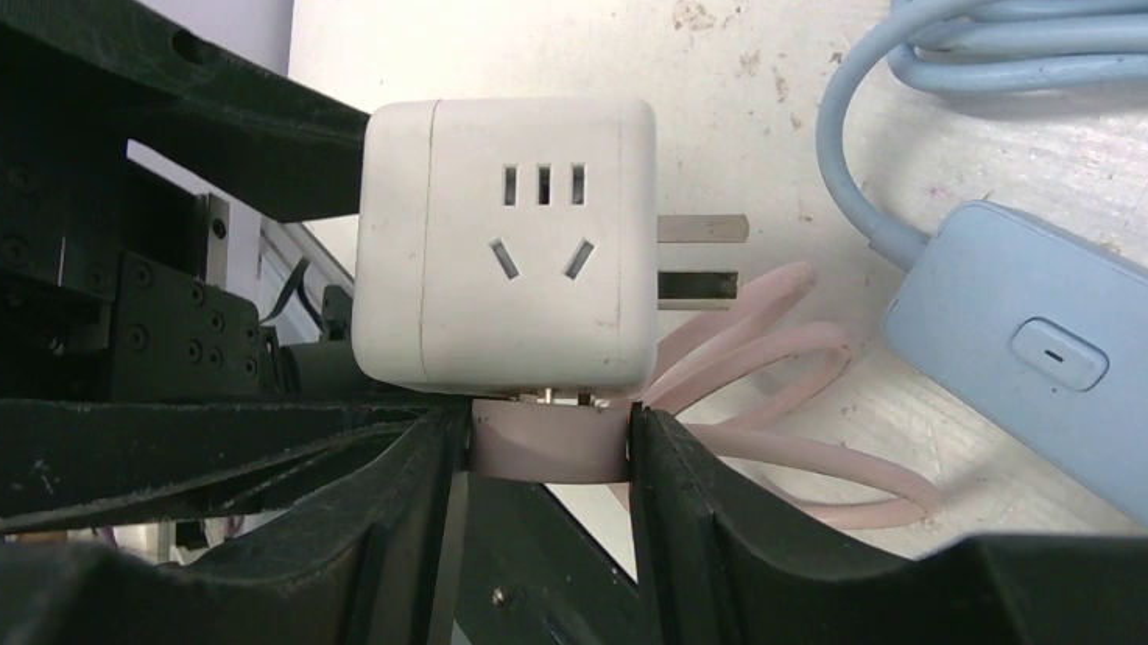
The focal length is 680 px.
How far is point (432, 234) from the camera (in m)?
0.126
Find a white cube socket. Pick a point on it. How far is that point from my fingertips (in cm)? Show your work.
Where the fingertips would meet: pixel (545, 418), depth ≈ 14.9 cm
White cube socket: pixel (507, 223), depth ≈ 12.5 cm
Ahead = object depth - fingertip depth = 12.5 - 14.9 = -2.4 cm
Right of the fingertips ≈ -0.7 cm
Down from the fingertips ≈ -3.9 cm
Distance = √(ahead² + right² + down²) = √((-2.4)² + (-0.7)² + (-3.9)²) = 4.6 cm
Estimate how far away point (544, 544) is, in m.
0.350
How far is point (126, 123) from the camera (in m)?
0.148
